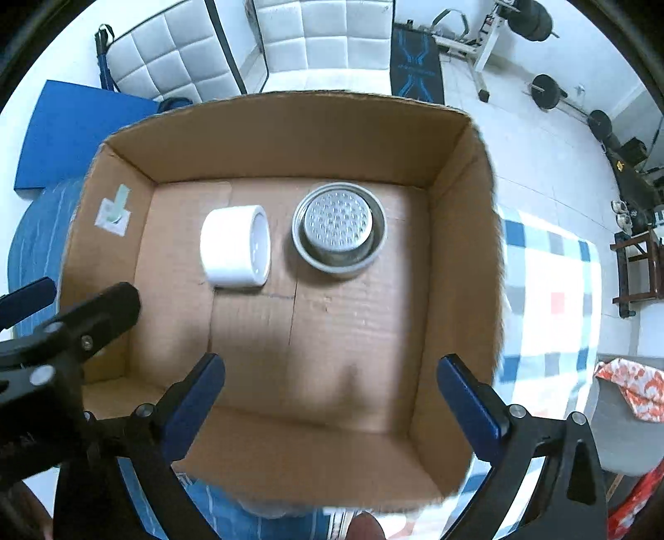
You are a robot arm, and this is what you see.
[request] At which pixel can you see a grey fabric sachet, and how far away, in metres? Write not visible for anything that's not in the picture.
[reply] not visible
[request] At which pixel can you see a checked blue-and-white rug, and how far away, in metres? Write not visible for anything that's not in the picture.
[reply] 547,290, 0.21 m
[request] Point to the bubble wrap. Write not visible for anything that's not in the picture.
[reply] not visible
